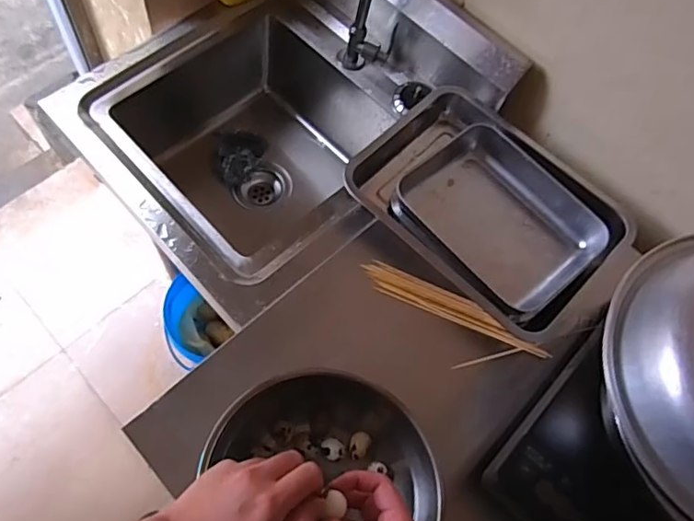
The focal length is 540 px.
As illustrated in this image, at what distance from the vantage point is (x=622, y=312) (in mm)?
573

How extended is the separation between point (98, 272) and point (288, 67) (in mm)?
888

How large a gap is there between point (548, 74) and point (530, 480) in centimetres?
55.6

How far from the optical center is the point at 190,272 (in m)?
0.725

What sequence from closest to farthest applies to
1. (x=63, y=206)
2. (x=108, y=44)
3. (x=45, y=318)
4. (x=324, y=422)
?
1. (x=324, y=422)
2. (x=108, y=44)
3. (x=45, y=318)
4. (x=63, y=206)

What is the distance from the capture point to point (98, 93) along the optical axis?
0.846 m

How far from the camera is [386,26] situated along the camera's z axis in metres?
0.954

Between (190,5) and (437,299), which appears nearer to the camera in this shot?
(437,299)

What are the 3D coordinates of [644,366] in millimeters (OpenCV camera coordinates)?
(274, 100, 527)

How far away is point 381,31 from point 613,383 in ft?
2.288

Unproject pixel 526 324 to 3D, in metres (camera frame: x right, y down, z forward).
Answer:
(0.238, 0.088, 0.749)

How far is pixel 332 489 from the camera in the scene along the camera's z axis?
45.7 centimetres

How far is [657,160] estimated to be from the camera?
78.1cm

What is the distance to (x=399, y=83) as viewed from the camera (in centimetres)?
95.5

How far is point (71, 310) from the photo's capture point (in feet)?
4.962

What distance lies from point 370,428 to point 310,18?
0.722 m

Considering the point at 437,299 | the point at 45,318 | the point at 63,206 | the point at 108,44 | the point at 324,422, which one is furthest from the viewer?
the point at 63,206

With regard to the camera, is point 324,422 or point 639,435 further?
point 324,422

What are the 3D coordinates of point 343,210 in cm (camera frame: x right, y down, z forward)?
(-0.8, -7.3, 80.6)

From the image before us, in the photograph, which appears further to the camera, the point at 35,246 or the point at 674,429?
the point at 35,246

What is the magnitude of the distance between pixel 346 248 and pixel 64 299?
1142mm

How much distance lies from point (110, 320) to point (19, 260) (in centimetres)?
36.6

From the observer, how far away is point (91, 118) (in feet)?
2.668
